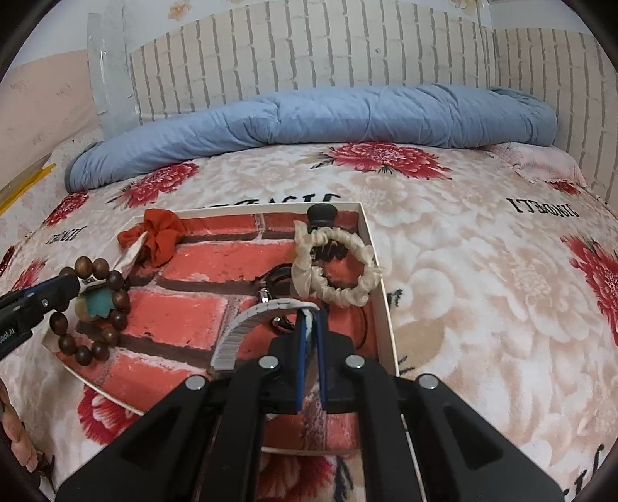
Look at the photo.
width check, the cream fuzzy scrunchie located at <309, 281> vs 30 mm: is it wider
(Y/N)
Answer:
Y
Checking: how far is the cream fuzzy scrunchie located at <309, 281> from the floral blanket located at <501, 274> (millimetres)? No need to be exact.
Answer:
201 mm
